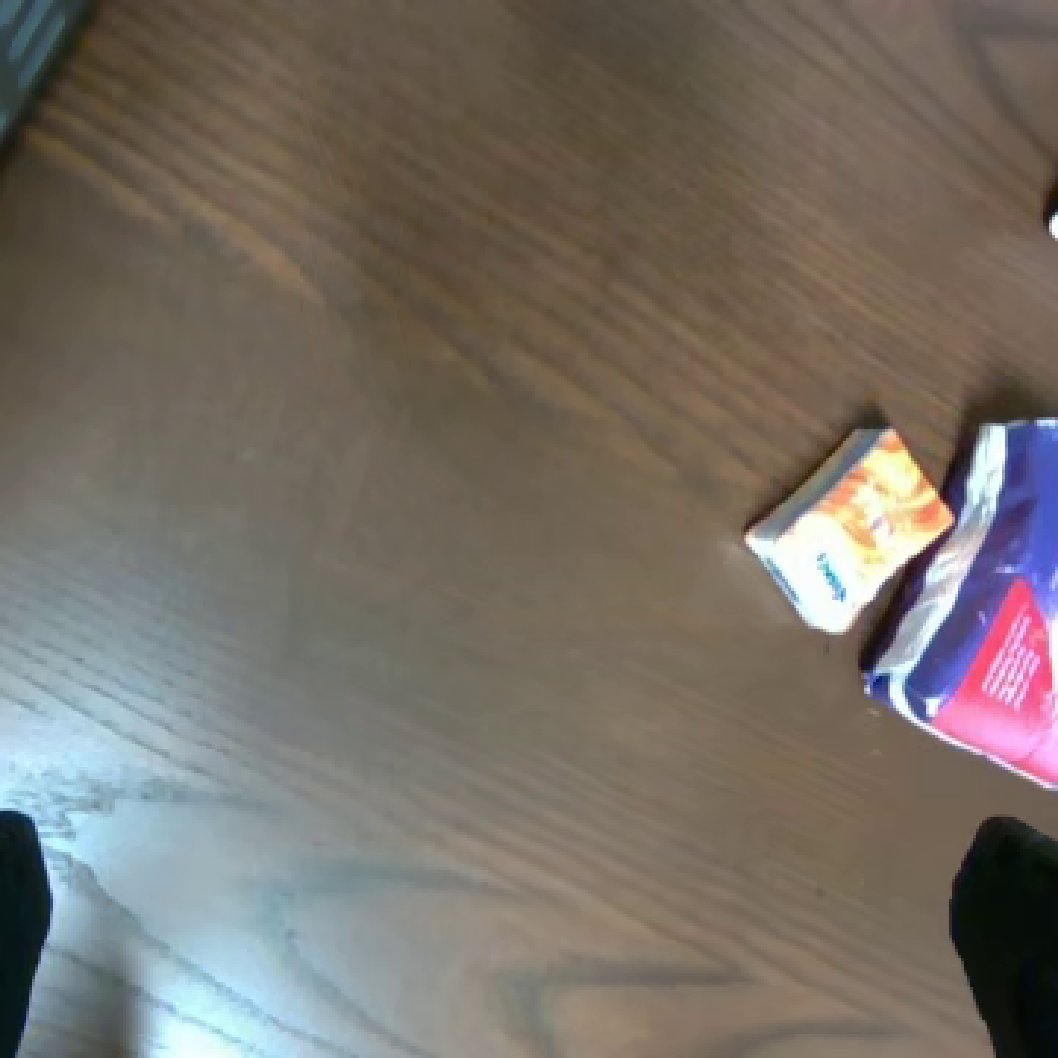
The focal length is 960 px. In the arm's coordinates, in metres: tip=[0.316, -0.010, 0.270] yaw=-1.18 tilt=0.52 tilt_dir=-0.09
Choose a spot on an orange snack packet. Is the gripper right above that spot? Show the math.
Orange snack packet: at (862, 515)
Where the gripper would land: (303, 615)
Offset right in the picture ≈ 0.219 m
Offset up in the picture ≈ 0.041 m
Picture right, in the arm's axes = (cos(yaw), sin(yaw)) = (cos(-1.18), sin(-1.18)) = (0.381, -0.925)
Picture up, in the arm's axes = (-sin(yaw), cos(yaw)) = (0.925, 0.381)
Move = offset right · picture right + offset up · picture up = 0.219 · (0.381, -0.925) + 0.041 · (0.925, 0.381) = (0.121, -0.187) m
New position = tip + move = (0.316, -0.010) + (0.121, -0.187) = (0.437, -0.197) m
Length of the move = √(0.121² + (-0.187)²) = 0.223 m
Lined up (within 0.02 m)? 0.223 ≥ 0.02, so no
